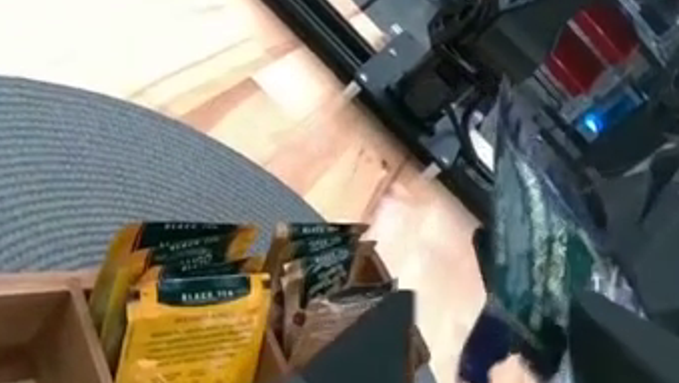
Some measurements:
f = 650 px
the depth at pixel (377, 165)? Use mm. roughly 567 mm
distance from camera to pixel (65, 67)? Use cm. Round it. roughly 39 cm
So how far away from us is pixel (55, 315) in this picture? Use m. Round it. roughly 0.25 m
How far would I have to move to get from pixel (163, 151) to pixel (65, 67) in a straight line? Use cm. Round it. roughly 7 cm
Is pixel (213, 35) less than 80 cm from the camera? yes
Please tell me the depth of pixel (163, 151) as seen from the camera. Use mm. roughly 398 mm
